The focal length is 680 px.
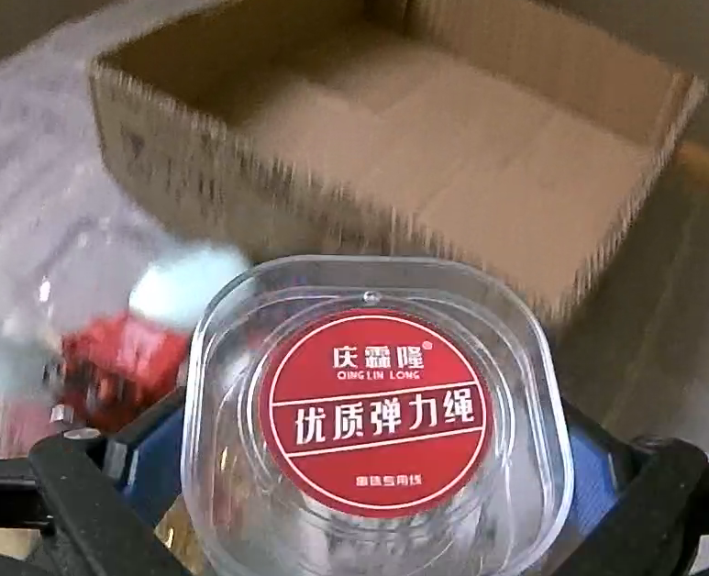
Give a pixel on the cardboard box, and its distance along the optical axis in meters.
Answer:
(395, 129), 0.390 meters

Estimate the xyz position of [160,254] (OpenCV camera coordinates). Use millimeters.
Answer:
(-96, -16, 332)

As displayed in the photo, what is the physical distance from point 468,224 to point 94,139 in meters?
0.223

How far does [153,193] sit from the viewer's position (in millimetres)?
333

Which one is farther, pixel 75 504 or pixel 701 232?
pixel 701 232

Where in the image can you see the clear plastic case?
[377,423]

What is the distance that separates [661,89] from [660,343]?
0.168 metres

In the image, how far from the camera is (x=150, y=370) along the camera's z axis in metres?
0.254

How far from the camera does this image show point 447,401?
0.402ft

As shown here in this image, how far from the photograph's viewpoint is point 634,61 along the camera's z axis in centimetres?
38.5

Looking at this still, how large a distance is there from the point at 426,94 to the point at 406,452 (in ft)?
1.122

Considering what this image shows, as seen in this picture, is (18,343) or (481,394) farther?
(18,343)

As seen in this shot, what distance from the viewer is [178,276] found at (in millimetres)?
295

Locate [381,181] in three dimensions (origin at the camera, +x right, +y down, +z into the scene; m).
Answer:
(0.014, -0.056, 0.359)

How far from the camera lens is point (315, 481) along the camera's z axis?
0.371 ft

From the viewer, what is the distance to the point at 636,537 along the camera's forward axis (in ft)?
0.222

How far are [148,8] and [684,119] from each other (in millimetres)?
400

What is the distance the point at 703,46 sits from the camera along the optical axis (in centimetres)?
82.4

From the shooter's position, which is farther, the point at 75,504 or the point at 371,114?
the point at 371,114
